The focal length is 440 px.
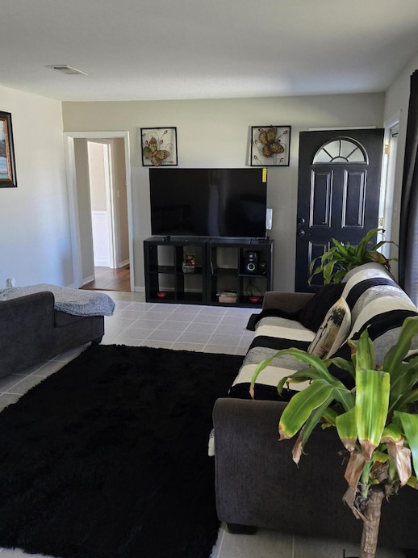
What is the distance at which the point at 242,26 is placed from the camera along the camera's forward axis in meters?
2.71

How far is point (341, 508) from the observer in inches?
69.3

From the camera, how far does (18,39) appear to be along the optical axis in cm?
301

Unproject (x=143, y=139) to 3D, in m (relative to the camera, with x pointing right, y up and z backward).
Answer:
(-0.83, 1.77, -5.56)

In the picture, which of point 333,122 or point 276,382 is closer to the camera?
point 276,382

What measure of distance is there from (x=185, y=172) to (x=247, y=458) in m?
4.03

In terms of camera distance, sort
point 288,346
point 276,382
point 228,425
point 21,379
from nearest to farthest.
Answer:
point 228,425 < point 276,382 < point 288,346 < point 21,379

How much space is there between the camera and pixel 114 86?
4632mm

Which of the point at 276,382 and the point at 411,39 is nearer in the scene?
the point at 276,382

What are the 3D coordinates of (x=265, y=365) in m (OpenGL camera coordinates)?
(0.18, -0.27, -1.43)

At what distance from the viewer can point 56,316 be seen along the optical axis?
364cm

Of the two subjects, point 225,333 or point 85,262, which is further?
point 85,262

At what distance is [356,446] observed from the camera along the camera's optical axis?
127 cm

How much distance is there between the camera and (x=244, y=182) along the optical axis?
515 cm

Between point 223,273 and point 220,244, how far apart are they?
1.29 ft

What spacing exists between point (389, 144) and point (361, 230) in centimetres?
96

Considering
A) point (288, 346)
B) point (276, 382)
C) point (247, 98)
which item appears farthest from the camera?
point (247, 98)

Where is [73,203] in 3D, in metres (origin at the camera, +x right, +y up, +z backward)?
(-1.85, 1.04, -6.02)

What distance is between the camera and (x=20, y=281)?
5.13m

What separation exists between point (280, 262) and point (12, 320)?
3.31 meters

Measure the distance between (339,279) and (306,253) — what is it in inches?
58.2

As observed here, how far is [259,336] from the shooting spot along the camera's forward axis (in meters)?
3.00

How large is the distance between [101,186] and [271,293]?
479 cm
